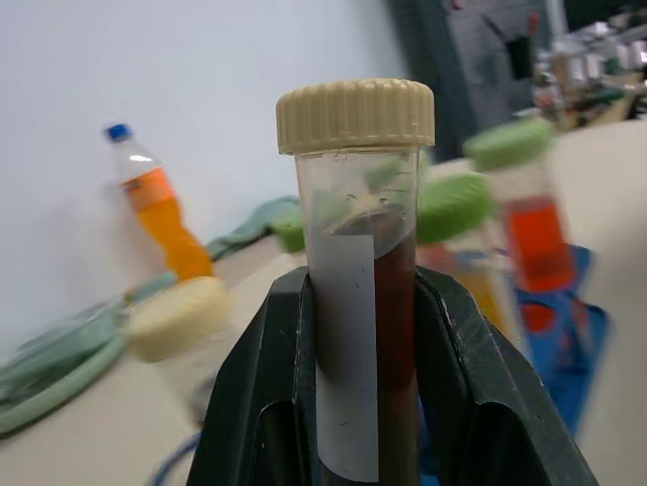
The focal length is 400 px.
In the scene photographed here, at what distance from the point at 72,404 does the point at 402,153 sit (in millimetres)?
450

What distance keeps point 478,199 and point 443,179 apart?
2.3cm

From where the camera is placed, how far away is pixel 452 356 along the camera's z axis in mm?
63

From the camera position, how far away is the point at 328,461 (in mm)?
93

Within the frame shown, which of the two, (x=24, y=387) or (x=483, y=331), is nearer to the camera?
(x=483, y=331)

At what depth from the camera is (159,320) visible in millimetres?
119

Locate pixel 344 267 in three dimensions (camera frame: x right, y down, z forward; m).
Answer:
(0.004, 0.005, 0.078)

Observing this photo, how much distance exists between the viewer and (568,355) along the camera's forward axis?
0.586 feet

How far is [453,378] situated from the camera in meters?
0.062

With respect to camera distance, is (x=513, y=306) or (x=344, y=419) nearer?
(x=344, y=419)

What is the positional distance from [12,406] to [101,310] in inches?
4.77

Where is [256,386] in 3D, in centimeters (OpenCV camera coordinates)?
(-1.1, 2.2, 6.1)

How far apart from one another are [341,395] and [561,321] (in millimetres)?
123

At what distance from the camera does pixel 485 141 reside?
178 millimetres

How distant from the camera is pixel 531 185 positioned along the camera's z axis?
0.554 ft

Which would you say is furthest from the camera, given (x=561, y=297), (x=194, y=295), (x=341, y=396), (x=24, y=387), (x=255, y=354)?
(x=24, y=387)

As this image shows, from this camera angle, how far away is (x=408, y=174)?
76 millimetres

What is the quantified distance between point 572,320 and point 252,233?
58.0 cm

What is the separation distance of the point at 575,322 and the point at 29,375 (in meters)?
0.475

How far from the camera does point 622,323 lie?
0.679 feet

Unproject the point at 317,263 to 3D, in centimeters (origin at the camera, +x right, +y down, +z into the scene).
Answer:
(-0.2, 0.4, 8.2)

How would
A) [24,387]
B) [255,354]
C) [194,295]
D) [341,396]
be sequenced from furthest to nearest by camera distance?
[24,387], [194,295], [341,396], [255,354]

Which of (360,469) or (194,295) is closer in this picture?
(360,469)
